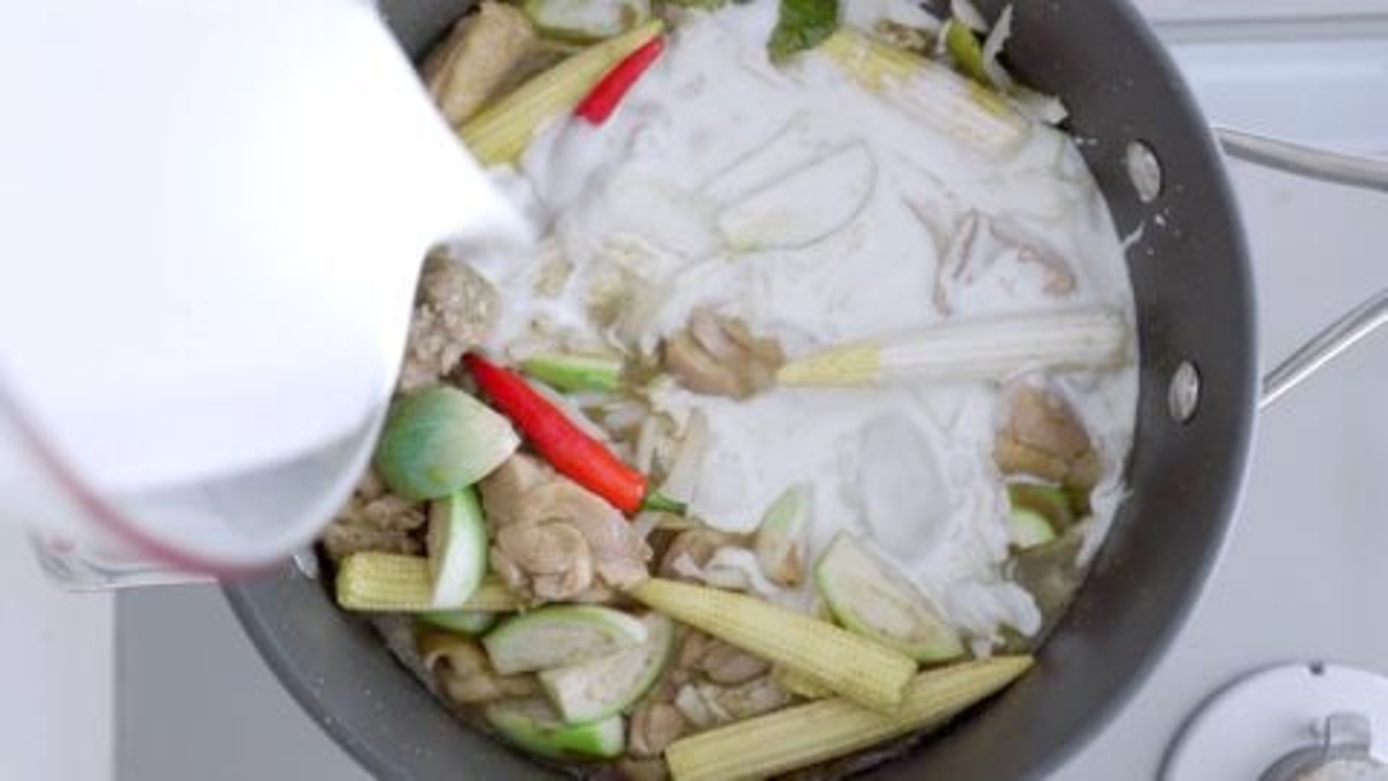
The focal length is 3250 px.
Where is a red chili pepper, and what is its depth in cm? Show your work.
Location: (559, 438)
Edge pixels: (464, 357), (663, 507)
Span in the image = sqrt((663 - 464)^2 + (507 - 357)^2) = 249 px
Physical span: about 6.9 cm
Depth = focal length * physical span / span in the image = 3250 * 6.9 / 249 = 90.1 cm
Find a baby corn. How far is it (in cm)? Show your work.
Location: (787, 640)
Edge pixels: (637, 585), (906, 684)
Span in the image = sqrt((906 - 637)^2 + (684 - 585)^2) = 287 px
Physical span: about 7.8 cm
Depth = focal length * physical span / span in the image = 3250 * 7.8 / 287 = 88.3 cm
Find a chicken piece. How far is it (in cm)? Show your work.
Location: (559, 536)
Edge pixels: (484, 484), (634, 582)
Span in the image = sqrt((634 - 484)^2 + (582 - 484)^2) = 179 px
Physical span: about 4.8 cm
Depth = focal length * physical span / span in the image = 3250 * 4.8 / 179 = 87.2 cm
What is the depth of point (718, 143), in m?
0.92
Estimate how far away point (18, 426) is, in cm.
60.2
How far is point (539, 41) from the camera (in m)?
0.94
